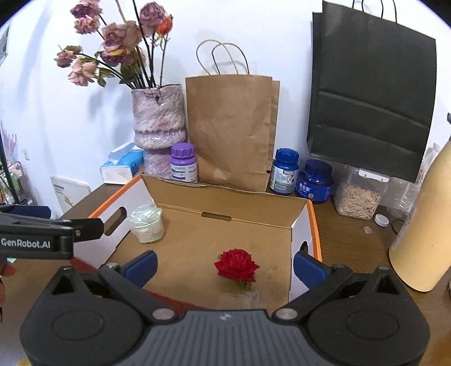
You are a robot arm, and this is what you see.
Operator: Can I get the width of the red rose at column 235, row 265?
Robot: Just about 0.050 m.
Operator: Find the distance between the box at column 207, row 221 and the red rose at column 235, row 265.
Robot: That's roughly 0.138 m.
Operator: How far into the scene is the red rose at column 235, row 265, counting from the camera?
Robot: I'd say 0.266 m.
